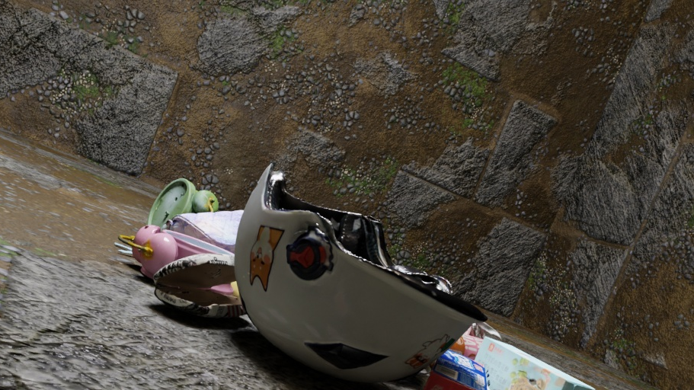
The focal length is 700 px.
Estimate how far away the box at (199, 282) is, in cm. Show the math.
Endpoints: (154, 290), (237, 290)
Physical span ≈ 9.0 cm
Span in pixels = 237 - 154 = 83 px
Depth = focal length × physical span / span in pixels = 700 × 9.0 / 83 = 75.9 cm
